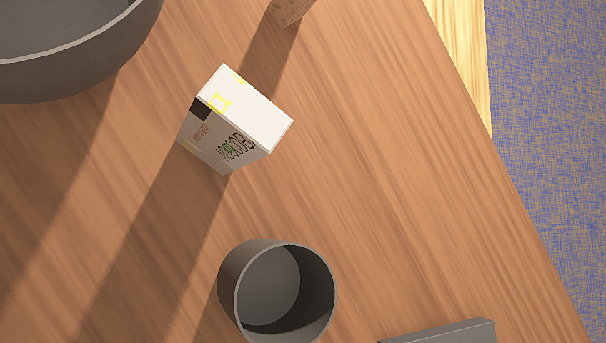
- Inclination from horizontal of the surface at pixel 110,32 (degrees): 90
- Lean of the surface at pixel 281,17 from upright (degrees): 0
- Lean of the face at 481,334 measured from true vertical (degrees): 90
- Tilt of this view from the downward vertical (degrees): 22
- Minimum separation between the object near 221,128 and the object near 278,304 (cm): 3.4
